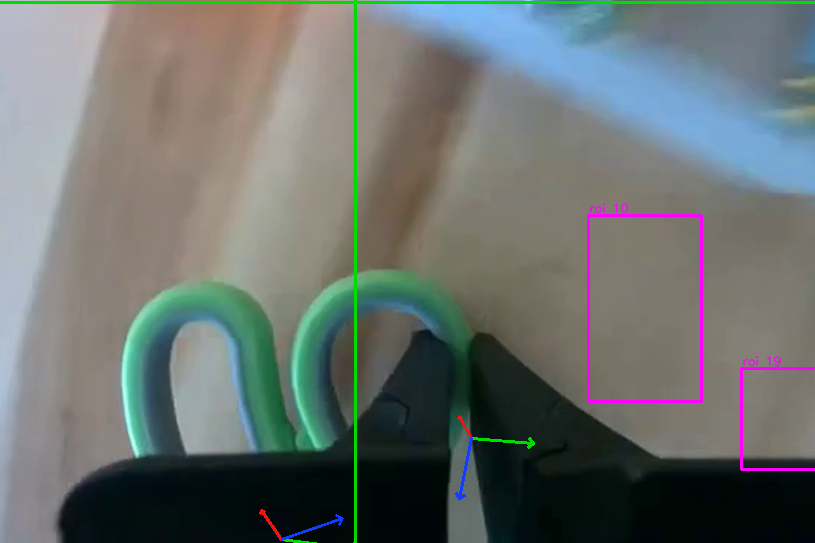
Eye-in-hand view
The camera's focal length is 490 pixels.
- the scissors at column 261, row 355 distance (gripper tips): 45 mm
